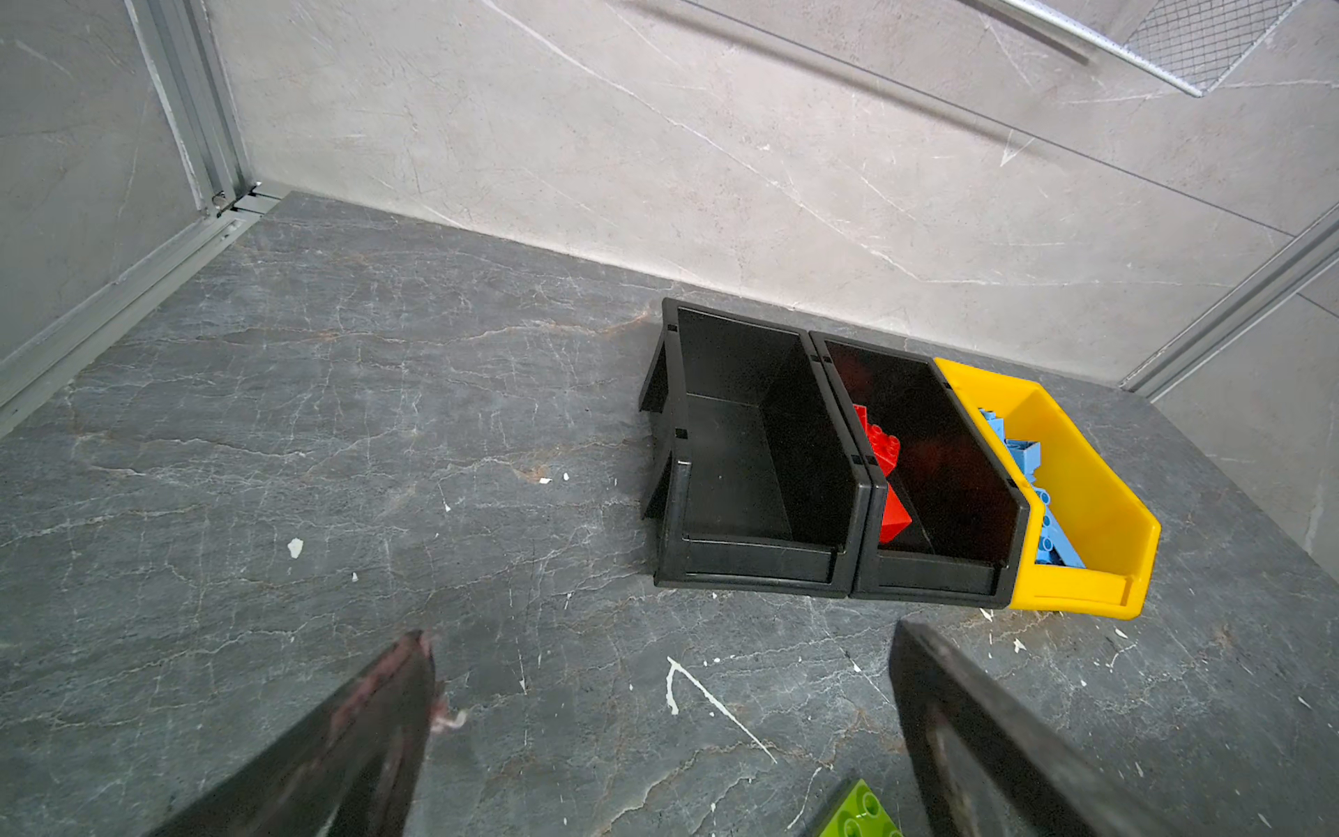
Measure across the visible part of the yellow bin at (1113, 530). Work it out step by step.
Real size ≈ 18.4 cm
Edges: (1029, 381), (1100, 615)
Size in the image = √((1100 - 1029)² + (615 - 381)²) = 245 px
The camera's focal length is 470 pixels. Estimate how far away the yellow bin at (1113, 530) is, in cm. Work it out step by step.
Distance from the camera = focal length · real size / size in the image = 470 · 18.4 / 245 = 35.3 cm
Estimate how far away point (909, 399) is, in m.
0.405
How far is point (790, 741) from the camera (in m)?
0.245
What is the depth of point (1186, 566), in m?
0.443
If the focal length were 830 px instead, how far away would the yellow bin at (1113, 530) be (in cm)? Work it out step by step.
Distance from the camera = focal length · real size / size in the image = 830 · 18.4 / 245 = 62.3 cm
